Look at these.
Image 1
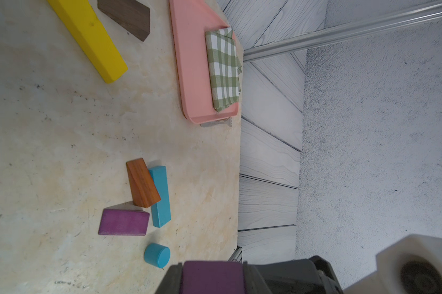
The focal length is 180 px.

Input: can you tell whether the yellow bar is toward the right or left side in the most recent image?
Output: Left
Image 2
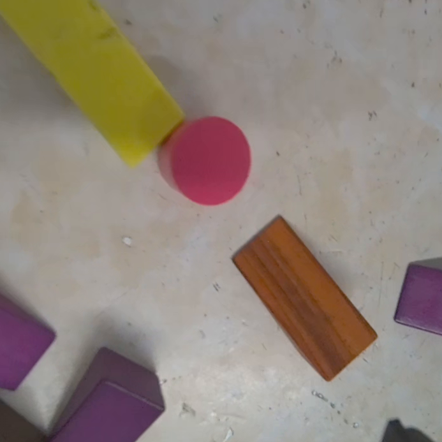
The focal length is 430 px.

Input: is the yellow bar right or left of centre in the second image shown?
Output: Left
